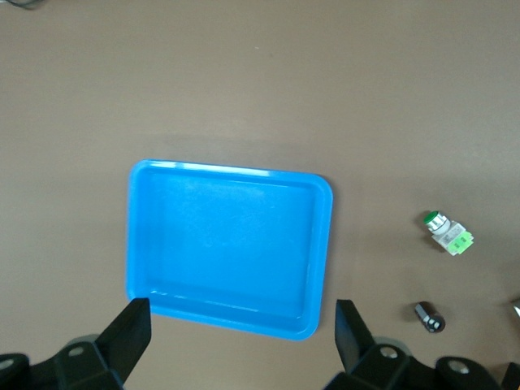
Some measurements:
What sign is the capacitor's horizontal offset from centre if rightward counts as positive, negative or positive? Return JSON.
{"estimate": "positive"}
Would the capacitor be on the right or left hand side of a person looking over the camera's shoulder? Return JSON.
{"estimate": "right"}
